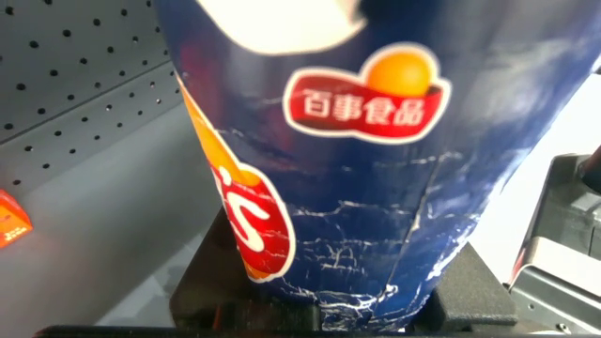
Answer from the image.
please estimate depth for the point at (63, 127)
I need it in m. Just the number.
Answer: 0.274
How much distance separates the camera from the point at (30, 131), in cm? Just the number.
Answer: 25.6
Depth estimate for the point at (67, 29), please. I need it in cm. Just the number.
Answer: 23.9
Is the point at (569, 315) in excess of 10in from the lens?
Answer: Yes.
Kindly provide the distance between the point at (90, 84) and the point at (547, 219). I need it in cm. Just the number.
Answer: 57.9
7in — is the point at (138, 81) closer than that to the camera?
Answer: No.
